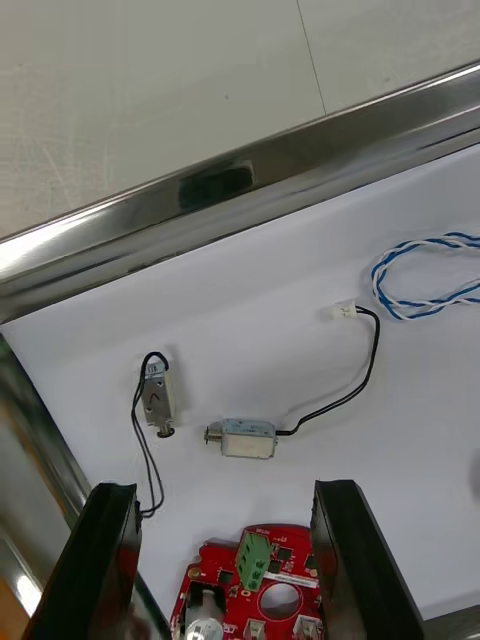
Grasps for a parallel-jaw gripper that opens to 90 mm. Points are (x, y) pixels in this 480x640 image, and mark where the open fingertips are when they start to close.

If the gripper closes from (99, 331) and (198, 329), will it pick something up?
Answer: No

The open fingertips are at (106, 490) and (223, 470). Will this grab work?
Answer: No

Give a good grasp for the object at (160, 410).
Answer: [[107, 400], [203, 400]]

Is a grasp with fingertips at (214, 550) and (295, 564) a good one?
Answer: Yes

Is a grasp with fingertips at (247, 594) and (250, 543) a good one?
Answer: No

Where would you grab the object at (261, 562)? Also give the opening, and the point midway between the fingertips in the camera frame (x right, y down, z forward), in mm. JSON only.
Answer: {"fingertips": [[221, 556], [282, 570]], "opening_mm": 29, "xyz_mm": [10, 107, 164]}

